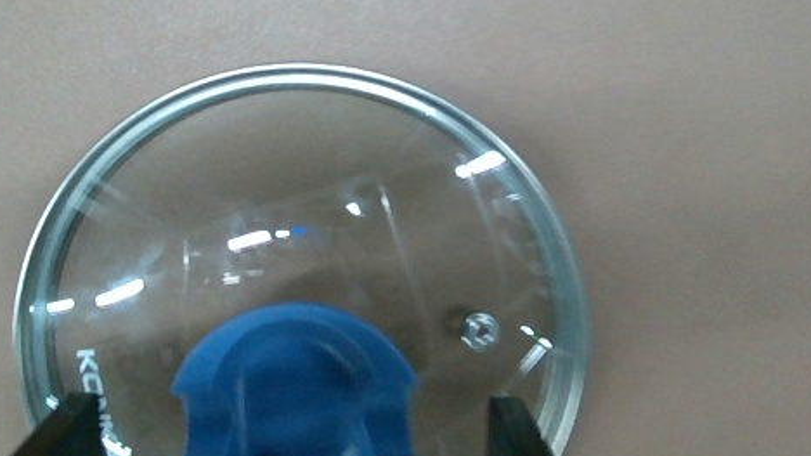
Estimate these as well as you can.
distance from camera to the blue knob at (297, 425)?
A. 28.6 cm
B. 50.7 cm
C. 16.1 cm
C. 16.1 cm
